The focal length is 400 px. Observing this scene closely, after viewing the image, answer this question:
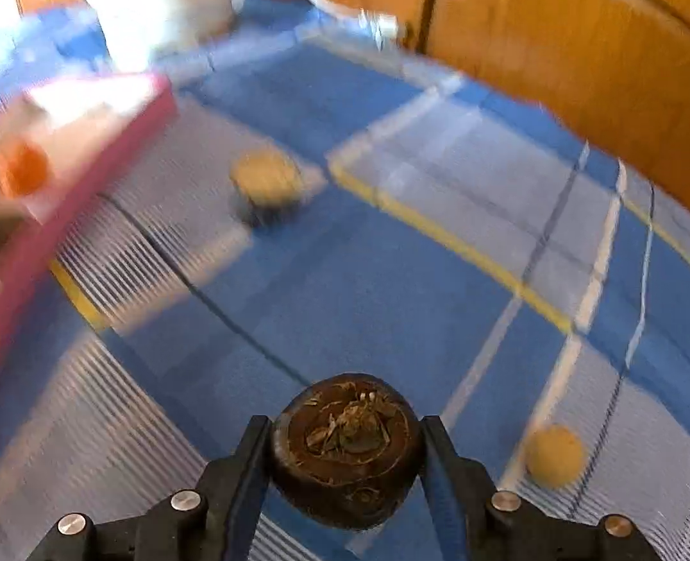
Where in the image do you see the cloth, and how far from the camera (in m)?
[417,289], 0.191 m

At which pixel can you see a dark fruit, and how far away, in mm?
[347, 450], 94 mm

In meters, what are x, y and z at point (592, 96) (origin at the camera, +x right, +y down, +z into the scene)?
(0.234, -0.183, 0.294)

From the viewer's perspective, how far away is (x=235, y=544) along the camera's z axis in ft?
0.205

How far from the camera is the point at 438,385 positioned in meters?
0.164

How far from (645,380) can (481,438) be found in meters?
0.114

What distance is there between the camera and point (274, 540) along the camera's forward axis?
12.1cm

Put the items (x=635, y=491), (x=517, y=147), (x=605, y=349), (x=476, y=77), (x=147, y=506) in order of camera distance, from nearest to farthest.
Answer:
(x=147, y=506), (x=635, y=491), (x=605, y=349), (x=517, y=147), (x=476, y=77)

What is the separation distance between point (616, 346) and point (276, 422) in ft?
0.621

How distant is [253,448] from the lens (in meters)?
0.092

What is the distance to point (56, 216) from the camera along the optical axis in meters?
0.167

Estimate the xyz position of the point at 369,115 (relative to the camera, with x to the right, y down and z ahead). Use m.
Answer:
(0.018, -0.123, 0.275)

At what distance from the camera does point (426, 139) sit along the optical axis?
0.264 meters

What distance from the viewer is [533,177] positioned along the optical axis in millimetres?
254

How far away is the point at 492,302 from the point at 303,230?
10.5 centimetres

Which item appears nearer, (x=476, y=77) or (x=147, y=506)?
(x=147, y=506)

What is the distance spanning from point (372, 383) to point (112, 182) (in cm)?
20.6

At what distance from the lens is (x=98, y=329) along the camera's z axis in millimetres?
152

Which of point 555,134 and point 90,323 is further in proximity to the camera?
point 555,134
